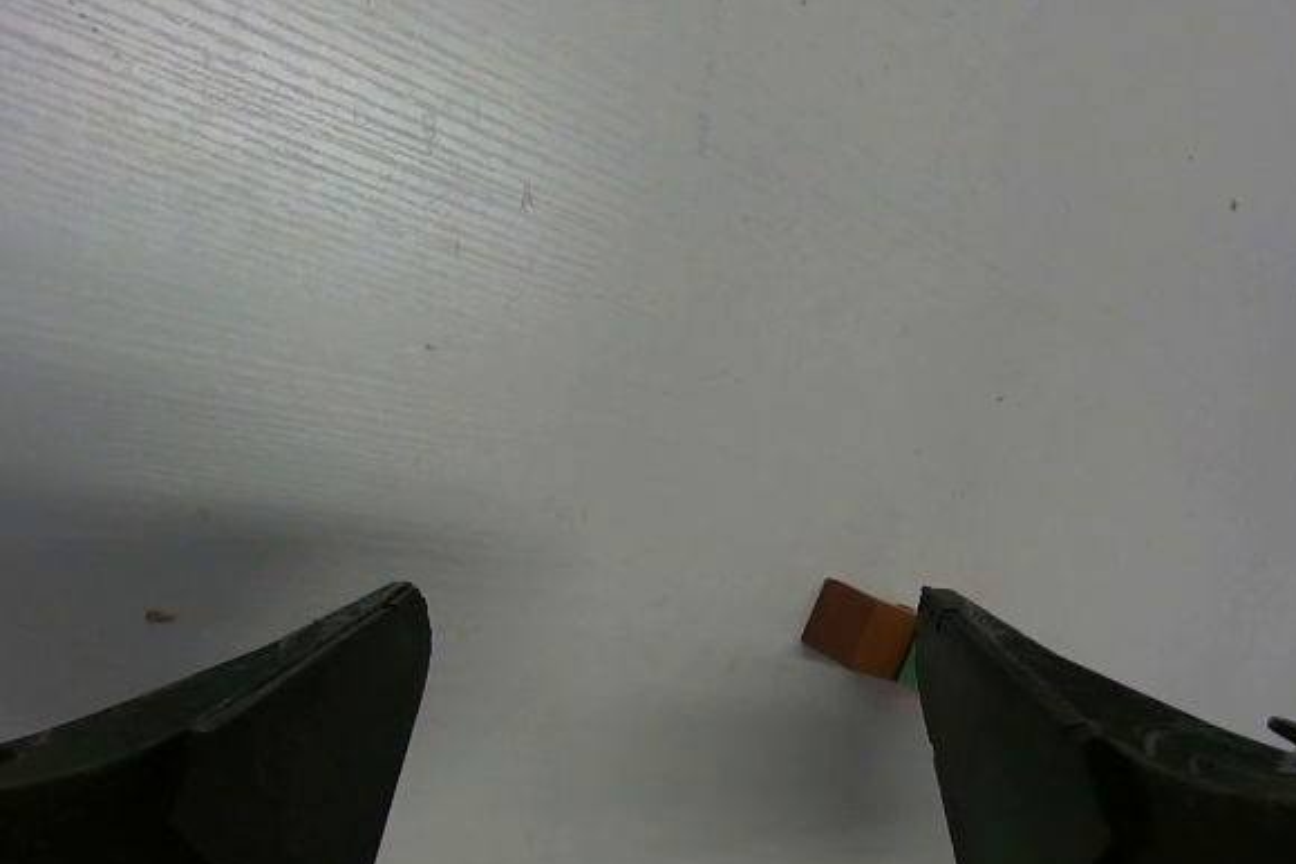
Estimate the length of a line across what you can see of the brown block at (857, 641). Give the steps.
True span ≈ 3.0 cm
Edges: (847, 669), (874, 598)
Span in pixels = √((874 - 847)² + (669 - 598)²) = 76 px
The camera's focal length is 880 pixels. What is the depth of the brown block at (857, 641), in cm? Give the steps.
Depth = focal length × true span / span in pixels = 880 × 3.0 / 76 = 34.7 cm
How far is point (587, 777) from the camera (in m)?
0.325
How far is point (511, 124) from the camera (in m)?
0.249
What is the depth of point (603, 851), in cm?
33.9
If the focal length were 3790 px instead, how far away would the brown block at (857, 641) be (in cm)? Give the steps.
Depth = focal length × true span / span in pixels = 3790 × 3.0 / 76 = 149.6 cm
